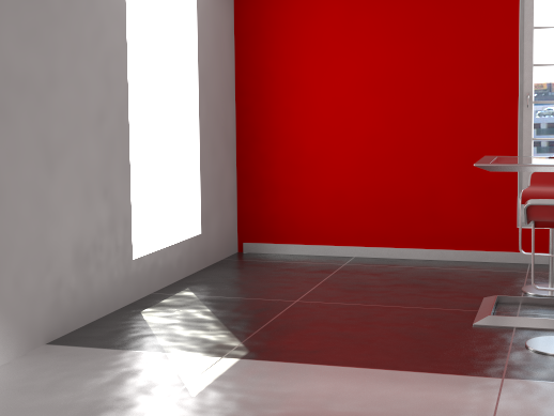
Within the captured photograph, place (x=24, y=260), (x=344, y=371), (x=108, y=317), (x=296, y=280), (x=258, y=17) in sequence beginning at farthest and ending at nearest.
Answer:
(x=258, y=17), (x=296, y=280), (x=108, y=317), (x=24, y=260), (x=344, y=371)

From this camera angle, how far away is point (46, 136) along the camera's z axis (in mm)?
5503

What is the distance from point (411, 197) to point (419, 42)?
4.38 feet

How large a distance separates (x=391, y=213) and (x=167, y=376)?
3863 mm

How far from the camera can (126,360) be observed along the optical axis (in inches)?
204

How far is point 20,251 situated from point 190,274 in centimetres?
254

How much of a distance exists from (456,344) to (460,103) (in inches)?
123

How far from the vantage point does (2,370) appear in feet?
16.5

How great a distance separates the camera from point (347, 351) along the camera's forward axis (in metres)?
5.33

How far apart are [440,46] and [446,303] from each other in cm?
252

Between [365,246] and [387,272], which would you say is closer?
[387,272]

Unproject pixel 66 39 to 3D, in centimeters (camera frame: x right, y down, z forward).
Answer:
(-127, -102, 570)

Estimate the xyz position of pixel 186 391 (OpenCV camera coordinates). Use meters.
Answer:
(-0.44, 0.89, 4.63)

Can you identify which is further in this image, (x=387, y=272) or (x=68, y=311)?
(x=387, y=272)

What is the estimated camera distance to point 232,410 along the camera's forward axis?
14.3 feet

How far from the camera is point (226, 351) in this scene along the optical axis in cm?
536

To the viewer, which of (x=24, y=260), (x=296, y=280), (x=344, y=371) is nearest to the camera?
(x=344, y=371)

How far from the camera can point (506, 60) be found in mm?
7882

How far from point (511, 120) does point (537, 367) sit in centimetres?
339

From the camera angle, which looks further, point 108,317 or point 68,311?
point 108,317

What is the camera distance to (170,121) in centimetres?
786

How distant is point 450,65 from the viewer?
8.02m

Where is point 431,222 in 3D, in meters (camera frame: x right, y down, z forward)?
(1.34, 0.13, 8.22)
